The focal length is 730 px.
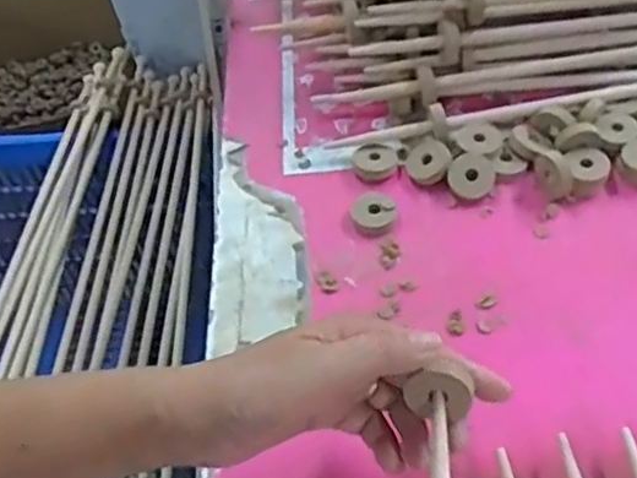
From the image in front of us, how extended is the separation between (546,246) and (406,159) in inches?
5.12

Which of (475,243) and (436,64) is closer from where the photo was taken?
(475,243)

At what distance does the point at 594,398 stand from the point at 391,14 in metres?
0.324

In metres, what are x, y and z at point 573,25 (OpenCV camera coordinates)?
(0.206, -0.173, 0.572)

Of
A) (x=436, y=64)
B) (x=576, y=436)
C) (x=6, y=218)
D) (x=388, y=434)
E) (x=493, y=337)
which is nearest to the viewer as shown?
(x=388, y=434)

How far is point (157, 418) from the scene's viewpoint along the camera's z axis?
0.338 metres

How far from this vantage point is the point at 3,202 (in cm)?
113.1

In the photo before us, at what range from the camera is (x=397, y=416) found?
398 mm

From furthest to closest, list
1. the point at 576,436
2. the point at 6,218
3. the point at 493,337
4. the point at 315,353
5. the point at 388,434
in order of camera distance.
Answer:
the point at 6,218 > the point at 493,337 > the point at 576,436 > the point at 388,434 > the point at 315,353

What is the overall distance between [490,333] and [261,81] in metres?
0.330

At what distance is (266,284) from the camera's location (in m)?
0.516

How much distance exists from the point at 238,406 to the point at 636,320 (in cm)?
28.0

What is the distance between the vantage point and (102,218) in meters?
0.957

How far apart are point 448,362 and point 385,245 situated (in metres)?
0.173

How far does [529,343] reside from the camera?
469 millimetres

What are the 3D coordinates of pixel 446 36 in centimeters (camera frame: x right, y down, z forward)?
(9.8, -15.6, 55.1)

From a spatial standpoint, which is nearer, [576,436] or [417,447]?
[417,447]

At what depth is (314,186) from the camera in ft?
1.879

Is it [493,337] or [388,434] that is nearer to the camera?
[388,434]

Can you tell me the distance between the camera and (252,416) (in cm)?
34.0

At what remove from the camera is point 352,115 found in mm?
606

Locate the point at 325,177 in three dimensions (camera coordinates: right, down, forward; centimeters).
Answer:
(0.6, -4.9, 57.4)

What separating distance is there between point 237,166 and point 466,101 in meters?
0.195
